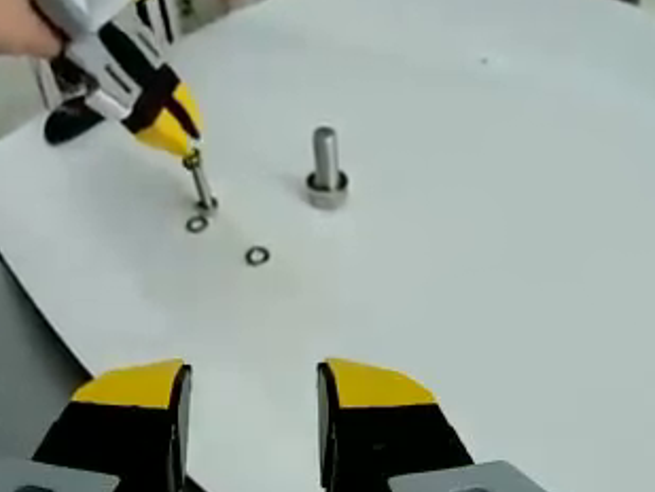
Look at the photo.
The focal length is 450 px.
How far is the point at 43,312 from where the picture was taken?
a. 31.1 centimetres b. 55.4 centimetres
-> a. 31.1 centimetres
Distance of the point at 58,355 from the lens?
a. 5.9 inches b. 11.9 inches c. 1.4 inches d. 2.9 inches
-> b. 11.9 inches
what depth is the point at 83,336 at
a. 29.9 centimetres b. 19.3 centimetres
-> a. 29.9 centimetres
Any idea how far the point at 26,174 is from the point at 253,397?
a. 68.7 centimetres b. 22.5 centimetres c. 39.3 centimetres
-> c. 39.3 centimetres
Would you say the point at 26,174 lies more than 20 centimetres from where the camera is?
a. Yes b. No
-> a. Yes
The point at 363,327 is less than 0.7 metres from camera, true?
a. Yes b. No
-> a. Yes
